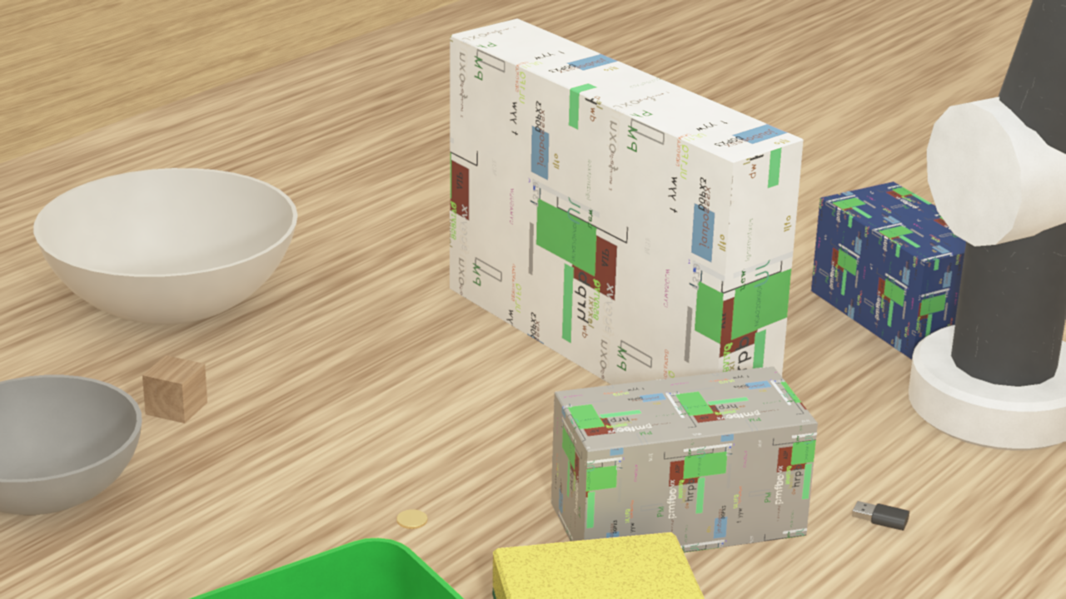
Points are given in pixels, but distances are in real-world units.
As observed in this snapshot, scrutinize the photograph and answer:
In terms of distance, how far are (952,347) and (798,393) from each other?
10.5cm

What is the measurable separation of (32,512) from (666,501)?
1.199 ft

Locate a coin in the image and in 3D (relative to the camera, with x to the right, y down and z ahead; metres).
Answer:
(411,519), at (-0.071, 0.130, 1.146)

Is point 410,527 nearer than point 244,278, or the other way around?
point 410,527

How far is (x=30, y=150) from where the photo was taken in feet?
11.172

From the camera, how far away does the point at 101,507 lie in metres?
1.155

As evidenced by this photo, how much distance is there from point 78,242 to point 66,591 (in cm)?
39.1

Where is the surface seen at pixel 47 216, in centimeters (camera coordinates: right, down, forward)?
(-34.4, -5.9, 138.0)

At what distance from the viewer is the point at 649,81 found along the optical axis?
125.9 centimetres

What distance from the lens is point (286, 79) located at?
179.7cm

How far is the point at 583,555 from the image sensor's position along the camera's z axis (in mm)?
1066

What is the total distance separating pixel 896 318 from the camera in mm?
1343

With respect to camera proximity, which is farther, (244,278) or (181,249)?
(181,249)

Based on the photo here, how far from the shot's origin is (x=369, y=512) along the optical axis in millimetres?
1156

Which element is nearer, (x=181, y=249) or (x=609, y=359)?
(x=609, y=359)

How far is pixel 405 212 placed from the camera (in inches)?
60.59

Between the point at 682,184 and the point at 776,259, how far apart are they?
0.253 ft

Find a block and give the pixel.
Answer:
[175, 388]

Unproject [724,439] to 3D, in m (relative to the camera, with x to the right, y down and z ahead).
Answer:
(0.107, 0.079, 1.095)
